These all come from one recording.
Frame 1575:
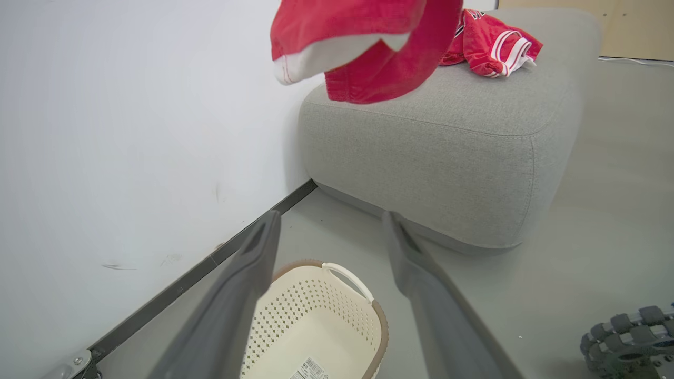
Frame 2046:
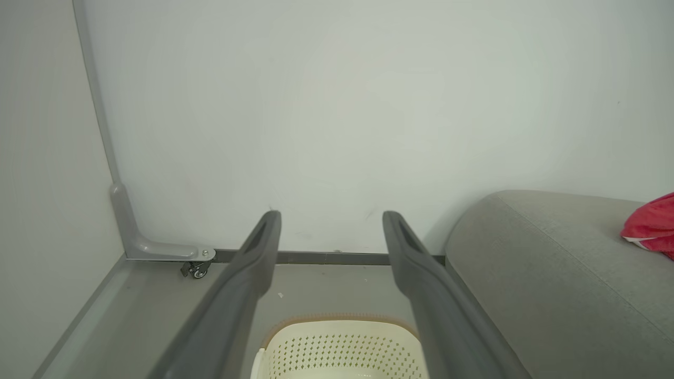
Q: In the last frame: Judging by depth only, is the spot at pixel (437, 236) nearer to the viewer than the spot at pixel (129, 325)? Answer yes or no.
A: No.
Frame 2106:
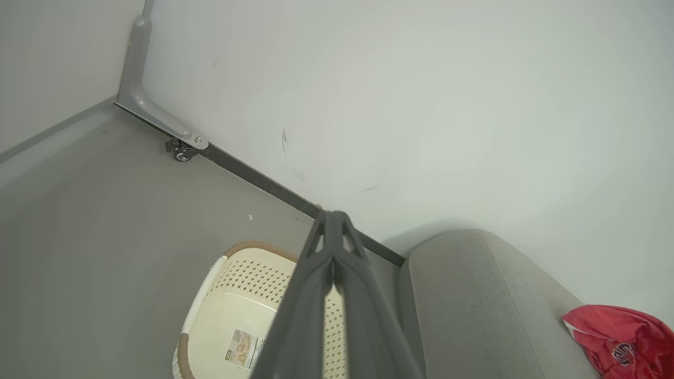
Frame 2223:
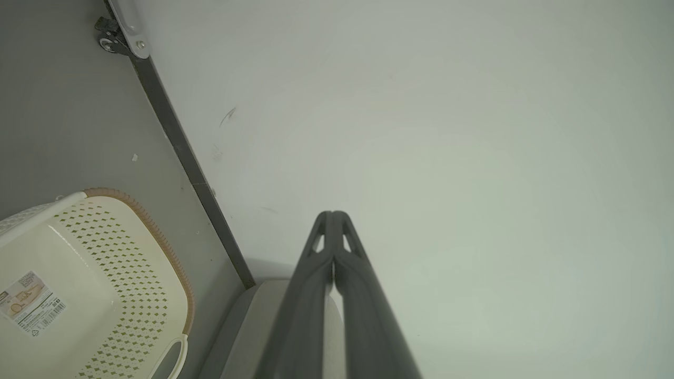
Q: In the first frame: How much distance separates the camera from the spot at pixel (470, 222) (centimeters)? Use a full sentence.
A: From where the picture was taken, the spot at pixel (470, 222) is about 44.8 cm away.
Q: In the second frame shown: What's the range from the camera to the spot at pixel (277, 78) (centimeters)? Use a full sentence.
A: As far as I can tell, the spot at pixel (277, 78) is 49.1 cm from the camera.
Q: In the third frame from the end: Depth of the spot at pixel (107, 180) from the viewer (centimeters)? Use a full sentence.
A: The camera is separated from the spot at pixel (107, 180) by 50.1 cm.
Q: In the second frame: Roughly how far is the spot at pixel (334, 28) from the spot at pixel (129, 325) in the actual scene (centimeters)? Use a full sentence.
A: The real-world distance between the spot at pixel (334, 28) and the spot at pixel (129, 325) is approximately 68.9 cm.
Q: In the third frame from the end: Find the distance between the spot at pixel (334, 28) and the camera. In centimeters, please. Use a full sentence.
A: In camera coordinates, the spot at pixel (334, 28) has a depth of 46.0 cm.
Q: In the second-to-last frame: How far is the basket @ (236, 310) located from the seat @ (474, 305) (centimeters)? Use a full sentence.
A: The vector from the basket @ (236, 310) to the seat @ (474, 305) has a length of 47.0 cm.
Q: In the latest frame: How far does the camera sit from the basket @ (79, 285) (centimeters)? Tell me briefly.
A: The basket @ (79, 285) appears at a camera distance of 39.2 cm.
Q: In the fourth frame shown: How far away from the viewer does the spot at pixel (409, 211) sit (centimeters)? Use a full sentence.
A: Relative to the camera, the spot at pixel (409, 211) sits at a depth of 50.6 cm.
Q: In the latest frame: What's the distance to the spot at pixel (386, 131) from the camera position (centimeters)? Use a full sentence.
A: The z-distance from the camera to the spot at pixel (386, 131) is 43.6 cm.
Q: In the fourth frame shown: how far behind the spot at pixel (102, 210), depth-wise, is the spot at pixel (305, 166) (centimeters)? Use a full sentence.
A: Seen from the camera, the spot at pixel (305, 166) lies further off than the spot at pixel (102, 210) by about 16.3 cm.
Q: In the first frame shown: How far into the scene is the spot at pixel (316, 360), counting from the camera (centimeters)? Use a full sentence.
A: The distance between the lens and the spot at pixel (316, 360) is 45.7 cm.
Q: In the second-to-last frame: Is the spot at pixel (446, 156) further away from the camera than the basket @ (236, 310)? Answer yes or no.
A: Yes.
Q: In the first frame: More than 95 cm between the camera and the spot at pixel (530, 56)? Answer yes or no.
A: No.
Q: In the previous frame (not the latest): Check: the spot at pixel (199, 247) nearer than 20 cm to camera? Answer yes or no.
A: No.
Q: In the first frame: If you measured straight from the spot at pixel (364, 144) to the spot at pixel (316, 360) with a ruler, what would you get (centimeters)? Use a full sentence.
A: Measured in 3D, the distance from the spot at pixel (364, 144) to the spot at pixel (316, 360) is 41.2 cm.
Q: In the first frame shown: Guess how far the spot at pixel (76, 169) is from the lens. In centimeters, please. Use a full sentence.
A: Measured from the camera, the spot at pixel (76, 169) is 41.5 cm away.
